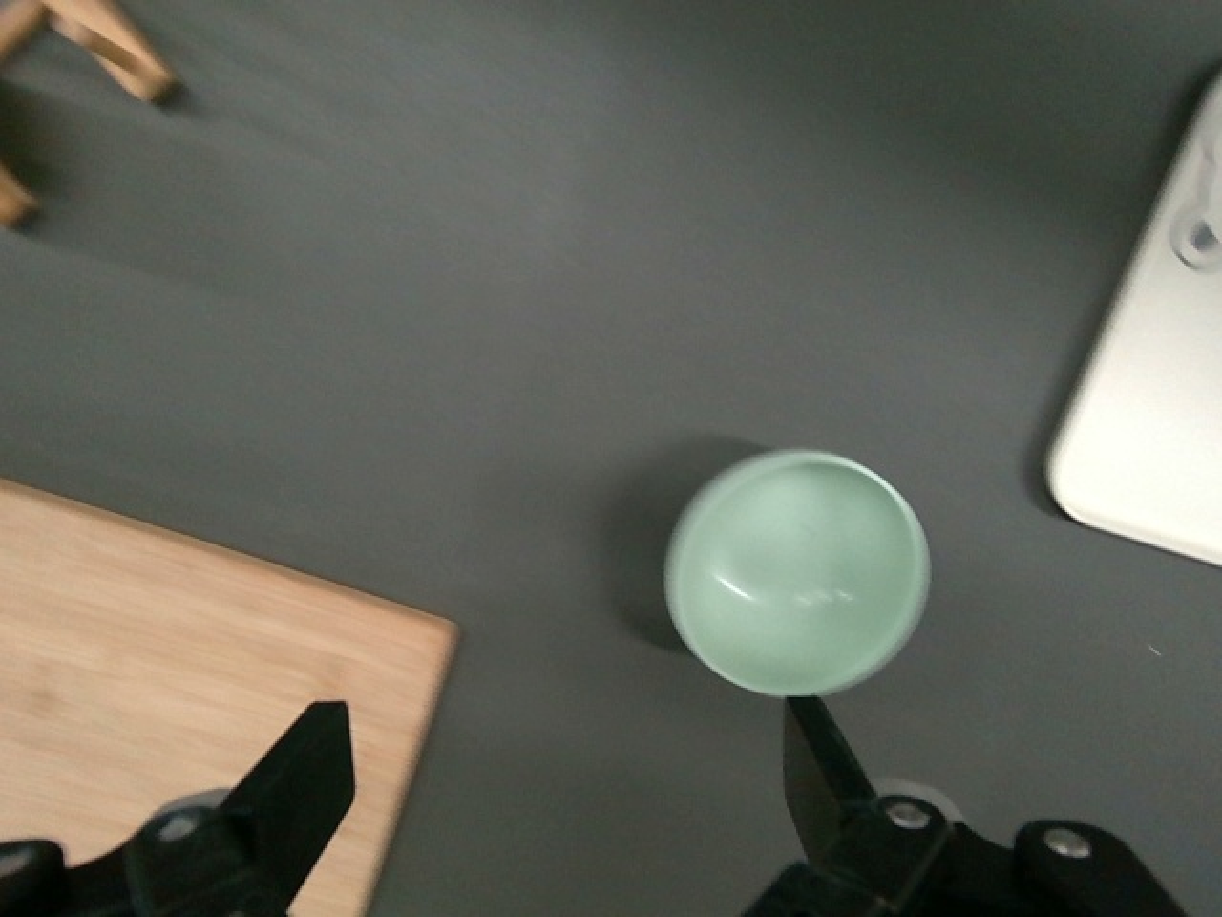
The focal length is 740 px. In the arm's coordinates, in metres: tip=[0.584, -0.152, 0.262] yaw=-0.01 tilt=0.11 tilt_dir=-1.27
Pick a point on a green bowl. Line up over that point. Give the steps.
Green bowl: at (799, 553)
Spot straight below the gripper: (583, 485)
Error right in the picture ≈ 0.125 m
Error up in the picture ≈ -0.042 m
Picture right, in the arm's axes = (cos(yaw), sin(yaw)) = (cos(-0.01), sin(-0.01)) = (1.000, -0.010)
Picture up, in the arm's axes = (-sin(yaw), cos(yaw)) = (0.010, 1.000)
Move = error right × picture right + error up × picture up = 0.125 × (1.000, -0.010) + (-0.042) × (0.010, 1.000) = (0.125, -0.043) m
Goal = tip + move = (0.584, -0.152) + (0.125, -0.043) = (0.709, -0.195) m
Distance to move = √(0.125² + (-0.043)²) = 0.132 m
Lined up already (within 0.02 m)? 0.132 ≥ 0.02, so no
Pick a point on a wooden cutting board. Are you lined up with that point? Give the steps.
Wooden cutting board: at (163, 658)
Spot straight below the gripper: (583, 485)
Error right in the picture ≈ -0.248 m
Error up in the picture ≈ -0.093 m
Picture right, in the arm's axes = (cos(yaw), sin(yaw)) = (cos(-0.01), sin(-0.01)) = (1.000, -0.010)
Picture up, in the arm's axes = (-sin(yaw), cos(yaw)) = (0.010, 1.000)
Move = error right × picture right + error up × picture up = -0.248 × (1.000, -0.010) + (-0.093) × (0.010, 1.000) = (-0.249, -0.091) m
Goal = tip + move = (0.584, -0.152) + (-0.249, -0.091) = (0.335, -0.243) m
Distance to move = √((-0.249)² + (-0.091)²) = 0.265 m
Lined up (within 0.02 m)? 0.265 ≥ 0.02, so no
